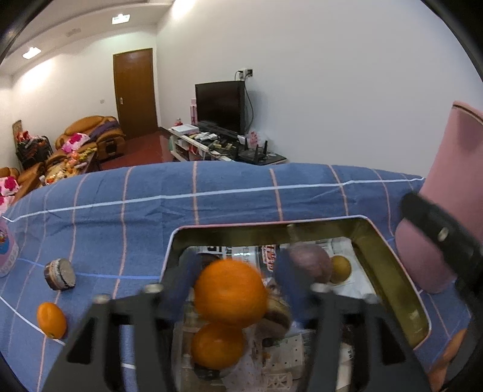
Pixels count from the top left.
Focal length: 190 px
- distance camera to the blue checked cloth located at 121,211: 19 cm
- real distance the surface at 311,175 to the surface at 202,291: 19 cm
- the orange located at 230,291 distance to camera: 9 cm
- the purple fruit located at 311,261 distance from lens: 13 cm
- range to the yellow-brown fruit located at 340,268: 15 cm
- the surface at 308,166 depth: 23 cm
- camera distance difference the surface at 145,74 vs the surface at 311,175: 271 cm
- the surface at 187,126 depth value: 193 cm
